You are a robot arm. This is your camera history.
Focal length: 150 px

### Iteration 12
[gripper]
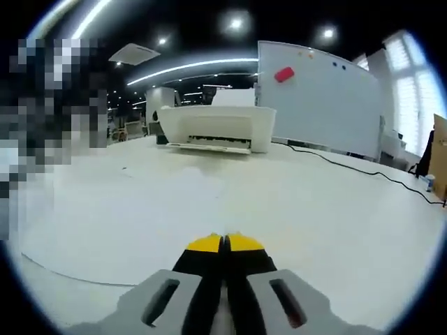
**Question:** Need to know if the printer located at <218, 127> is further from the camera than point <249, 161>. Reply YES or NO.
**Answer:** YES


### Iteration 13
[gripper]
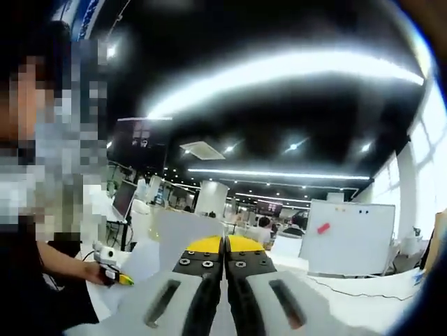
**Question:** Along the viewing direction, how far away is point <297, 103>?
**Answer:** 77.9 inches

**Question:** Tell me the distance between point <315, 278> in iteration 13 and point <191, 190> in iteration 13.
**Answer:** 192.3 inches

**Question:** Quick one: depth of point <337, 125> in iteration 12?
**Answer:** 25.0 inches

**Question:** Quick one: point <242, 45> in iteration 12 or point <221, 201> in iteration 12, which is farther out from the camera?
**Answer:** point <242, 45> in iteration 12

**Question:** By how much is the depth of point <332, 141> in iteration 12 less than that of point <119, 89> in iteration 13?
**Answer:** 57.5 inches

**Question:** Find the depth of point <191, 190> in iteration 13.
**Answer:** 204.8 inches

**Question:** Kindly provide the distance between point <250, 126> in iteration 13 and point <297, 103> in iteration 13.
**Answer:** 43.4 inches

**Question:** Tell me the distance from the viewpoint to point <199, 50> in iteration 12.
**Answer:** 105.3 inches

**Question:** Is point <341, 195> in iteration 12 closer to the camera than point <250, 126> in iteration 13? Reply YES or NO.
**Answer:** YES

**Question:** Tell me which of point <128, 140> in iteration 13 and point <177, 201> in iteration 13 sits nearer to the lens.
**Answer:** point <128, 140> in iteration 13

